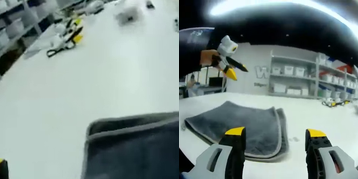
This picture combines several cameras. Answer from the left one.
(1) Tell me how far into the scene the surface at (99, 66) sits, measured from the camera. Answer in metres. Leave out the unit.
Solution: 0.616
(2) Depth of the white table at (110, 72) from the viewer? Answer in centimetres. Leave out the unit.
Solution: 56.0
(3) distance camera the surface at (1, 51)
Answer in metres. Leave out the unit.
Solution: 2.329
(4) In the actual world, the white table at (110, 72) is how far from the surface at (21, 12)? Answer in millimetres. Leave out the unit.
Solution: 3713
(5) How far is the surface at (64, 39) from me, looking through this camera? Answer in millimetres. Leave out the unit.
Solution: 884
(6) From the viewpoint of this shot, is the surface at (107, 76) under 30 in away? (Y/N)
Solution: Y
